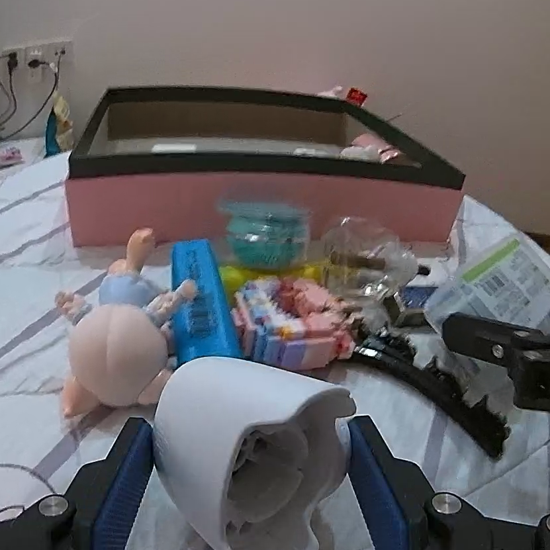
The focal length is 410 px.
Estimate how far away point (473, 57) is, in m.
1.28
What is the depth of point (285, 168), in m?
0.24
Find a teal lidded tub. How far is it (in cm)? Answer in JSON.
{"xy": [265, 229], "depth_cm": 19.4}
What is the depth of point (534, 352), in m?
0.12
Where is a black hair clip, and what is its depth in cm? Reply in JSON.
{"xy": [441, 386], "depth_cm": 17.1}
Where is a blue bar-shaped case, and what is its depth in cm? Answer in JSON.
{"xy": [204, 308], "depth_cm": 17.2}
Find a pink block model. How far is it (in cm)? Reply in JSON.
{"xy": [294, 327], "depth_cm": 16.9}
